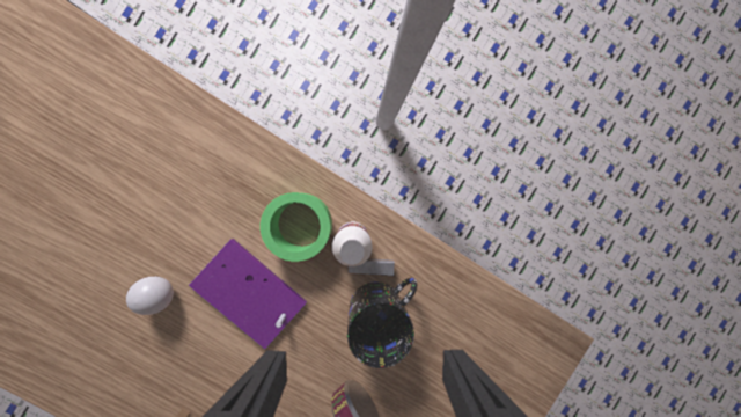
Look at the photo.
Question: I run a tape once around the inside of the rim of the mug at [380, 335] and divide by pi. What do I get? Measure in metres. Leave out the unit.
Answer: 0.089

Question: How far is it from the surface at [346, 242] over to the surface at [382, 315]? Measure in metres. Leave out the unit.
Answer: 0.199

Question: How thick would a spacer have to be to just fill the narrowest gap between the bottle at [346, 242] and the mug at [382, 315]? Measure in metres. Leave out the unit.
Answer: 0.054

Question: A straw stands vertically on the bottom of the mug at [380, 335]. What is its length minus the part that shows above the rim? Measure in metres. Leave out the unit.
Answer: 0.088

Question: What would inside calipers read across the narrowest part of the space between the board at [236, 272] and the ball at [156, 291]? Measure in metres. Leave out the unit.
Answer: 0.021

